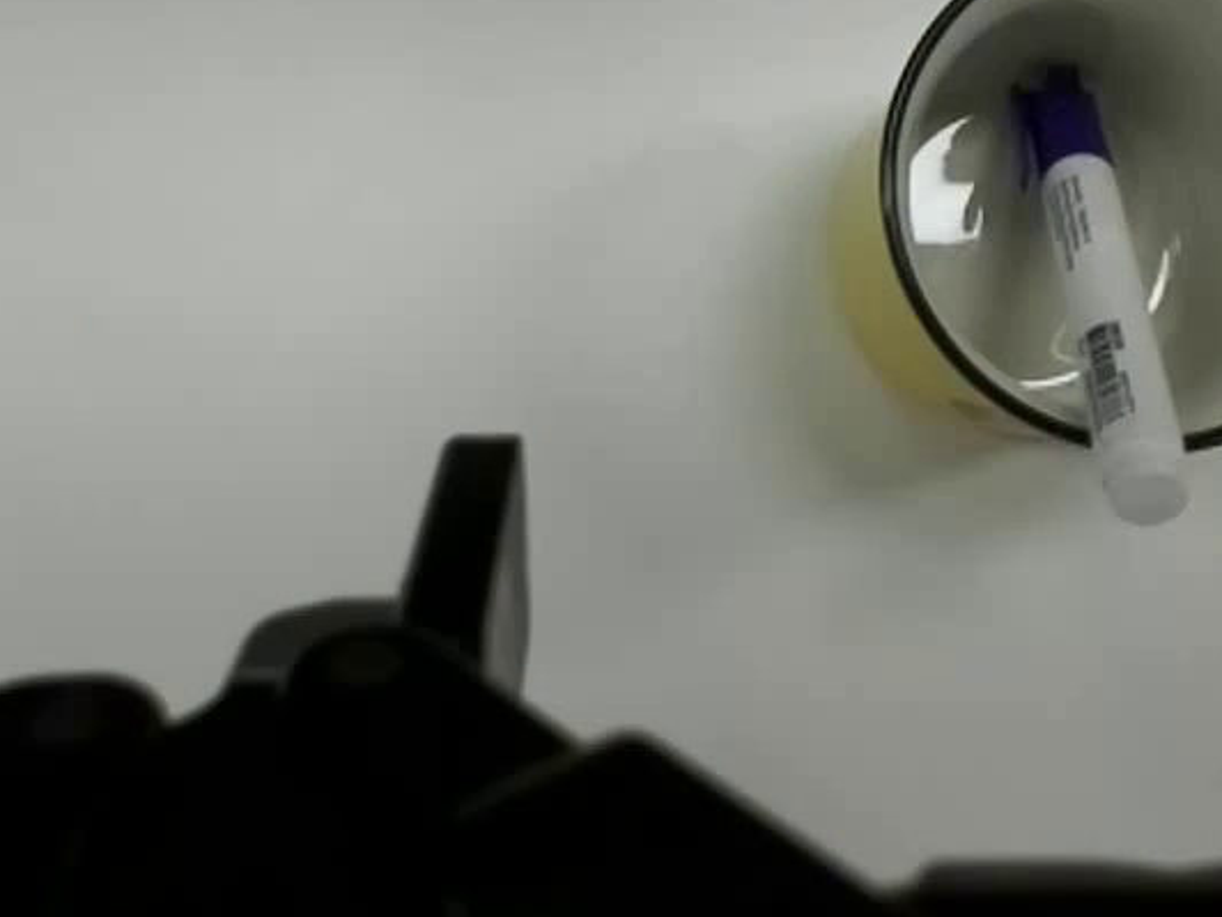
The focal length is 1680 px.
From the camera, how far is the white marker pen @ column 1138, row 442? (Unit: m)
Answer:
0.281
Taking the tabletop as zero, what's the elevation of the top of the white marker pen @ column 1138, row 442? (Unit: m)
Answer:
0.111
